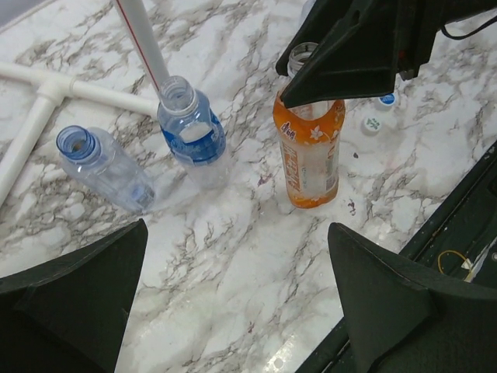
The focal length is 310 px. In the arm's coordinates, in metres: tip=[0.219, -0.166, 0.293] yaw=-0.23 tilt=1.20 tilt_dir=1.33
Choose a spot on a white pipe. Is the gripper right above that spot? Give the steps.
White pipe: pixel (140, 35)
Spot straight below the gripper: (239, 271)
Gap right in the image ≈ -0.099 m
Gap up in the image ≈ 0.209 m
Image right, in the arm's axes = (cos(yaw), sin(yaw)) = (cos(-0.23), sin(-0.23)) = (0.974, -0.228)
Image up, in the arm's axes = (-sin(yaw), cos(yaw)) = (0.228, 0.974)
Move = gap right * image right + gap up * image up = -0.099 * (0.974, -0.228) + 0.209 * (0.228, 0.974) = (-0.049, 0.226) m
New position = tip + move = (0.219, -0.166) + (-0.049, 0.226) = (0.170, 0.060) m
Length of the move = sqrt((-0.049)^2 + 0.226^2) = 0.231 m
Lined up (within 0.02 m)? 0.231 >= 0.02, so no
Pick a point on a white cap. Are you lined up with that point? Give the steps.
White cap: pixel (371, 124)
Spot straight below the gripper: (239, 271)
Gap right in the image ≈ 0.204 m
Gap up in the image ≈ 0.221 m
Image right, in the arm's axes = (cos(yaw), sin(yaw)) = (cos(-0.23), sin(-0.23)) = (0.974, -0.228)
Image up, in the arm's axes = (-sin(yaw), cos(yaw)) = (0.228, 0.974)
Move = gap right * image right + gap up * image up = 0.204 * (0.974, -0.228) + 0.221 * (0.228, 0.974) = (0.249, 0.169) m
New position = tip + move = (0.219, -0.166) + (0.249, 0.169) = (0.468, 0.003) m
Length of the move = sqrt(0.249^2 + 0.169^2) = 0.301 m
Lined up (within 0.02 m)? 0.301 >= 0.02, so no
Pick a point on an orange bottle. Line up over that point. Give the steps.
Orange bottle: pixel (309, 127)
Spot straight below the gripper: (239, 271)
Gap right in the image ≈ 0.060 m
Gap up in the image ≈ 0.105 m
Image right, in the arm's axes = (cos(yaw), sin(yaw)) = (cos(-0.23), sin(-0.23)) = (0.974, -0.228)
Image up, in the arm's axes = (-sin(yaw), cos(yaw)) = (0.228, 0.974)
Move = gap right * image right + gap up * image up = 0.060 * (0.974, -0.228) + 0.105 * (0.228, 0.974) = (0.082, 0.089) m
New position = tip + move = (0.219, -0.166) + (0.082, 0.089) = (0.301, -0.077) m
Length of the move = sqrt(0.082^2 + 0.089^2) = 0.121 m
Lined up before the move (within 0.02 m)? 0.121 >= 0.02, so no
